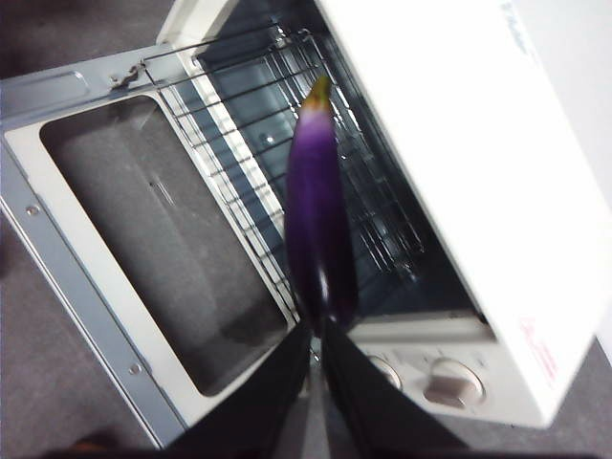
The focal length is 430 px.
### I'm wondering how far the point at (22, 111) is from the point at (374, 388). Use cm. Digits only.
30.8

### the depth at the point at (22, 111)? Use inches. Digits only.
11.3

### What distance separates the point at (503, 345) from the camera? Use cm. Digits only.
25.0

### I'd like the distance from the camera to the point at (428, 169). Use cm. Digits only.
24.1

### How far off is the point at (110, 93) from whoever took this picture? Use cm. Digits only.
32.6

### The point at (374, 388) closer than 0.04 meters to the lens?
no

